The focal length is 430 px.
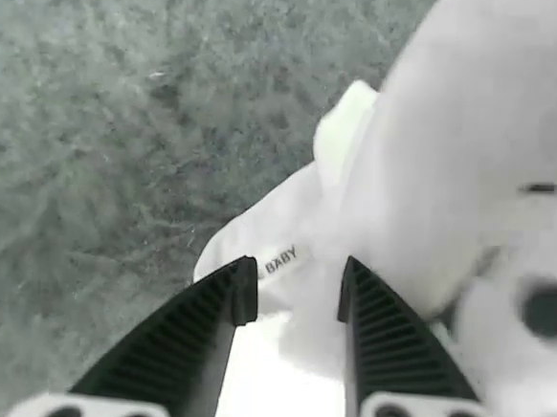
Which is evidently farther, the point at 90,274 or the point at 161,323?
the point at 90,274

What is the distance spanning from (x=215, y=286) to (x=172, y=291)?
47 mm

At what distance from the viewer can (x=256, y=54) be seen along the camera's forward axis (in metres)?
0.138

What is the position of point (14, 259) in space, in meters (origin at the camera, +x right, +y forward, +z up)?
(-0.090, 0.151, -0.018)

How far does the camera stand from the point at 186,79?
0.456 feet

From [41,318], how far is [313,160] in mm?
112

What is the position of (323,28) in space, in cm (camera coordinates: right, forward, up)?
(1.5, 13.8, 5.8)

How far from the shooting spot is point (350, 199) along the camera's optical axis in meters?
0.147

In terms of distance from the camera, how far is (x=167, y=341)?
0.311ft

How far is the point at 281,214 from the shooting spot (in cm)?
15.1

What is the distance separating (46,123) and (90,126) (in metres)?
0.014

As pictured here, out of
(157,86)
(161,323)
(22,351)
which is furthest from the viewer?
(22,351)

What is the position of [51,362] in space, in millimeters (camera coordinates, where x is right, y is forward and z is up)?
(-83, 161, -57)

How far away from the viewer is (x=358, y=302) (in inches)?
4.37

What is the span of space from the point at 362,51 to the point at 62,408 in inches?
4.94

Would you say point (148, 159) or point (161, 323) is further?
point (148, 159)

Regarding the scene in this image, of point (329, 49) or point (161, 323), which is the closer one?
point (161, 323)

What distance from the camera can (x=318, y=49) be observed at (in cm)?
13.9

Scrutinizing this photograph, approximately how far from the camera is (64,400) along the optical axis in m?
0.075

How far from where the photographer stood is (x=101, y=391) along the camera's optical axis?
7.9 centimetres

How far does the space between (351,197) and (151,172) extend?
68 mm

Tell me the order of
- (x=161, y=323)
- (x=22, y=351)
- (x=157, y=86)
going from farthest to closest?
1. (x=22, y=351)
2. (x=157, y=86)
3. (x=161, y=323)

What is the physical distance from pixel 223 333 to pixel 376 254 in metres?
0.062
